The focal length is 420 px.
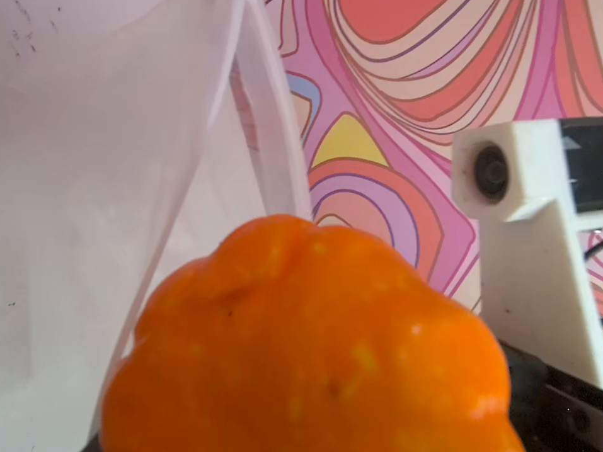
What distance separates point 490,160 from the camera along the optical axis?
153mm

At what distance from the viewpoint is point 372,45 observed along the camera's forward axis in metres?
0.581

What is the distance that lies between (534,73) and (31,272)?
560 millimetres

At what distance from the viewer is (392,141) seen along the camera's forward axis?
591mm

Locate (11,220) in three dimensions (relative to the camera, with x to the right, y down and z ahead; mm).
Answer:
(-204, -4, 292)

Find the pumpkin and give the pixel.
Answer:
(306, 397)

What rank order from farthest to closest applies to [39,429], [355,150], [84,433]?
[355,150] > [84,433] > [39,429]

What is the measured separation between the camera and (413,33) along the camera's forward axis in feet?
1.828

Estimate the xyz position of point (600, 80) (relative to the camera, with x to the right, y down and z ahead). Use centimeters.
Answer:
(34.5, -15.9, 48.6)

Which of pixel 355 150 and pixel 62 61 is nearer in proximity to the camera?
pixel 62 61

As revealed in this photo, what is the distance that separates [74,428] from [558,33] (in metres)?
0.611

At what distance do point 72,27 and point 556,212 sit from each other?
0.411 meters

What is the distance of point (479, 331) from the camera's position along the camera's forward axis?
7.1 cm

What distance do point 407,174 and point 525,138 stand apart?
0.459 m

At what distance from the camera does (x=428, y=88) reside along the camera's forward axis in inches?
22.08

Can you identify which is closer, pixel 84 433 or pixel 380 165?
pixel 84 433

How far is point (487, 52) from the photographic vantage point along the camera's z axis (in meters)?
0.526

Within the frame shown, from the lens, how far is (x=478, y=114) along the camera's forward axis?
0.542 metres
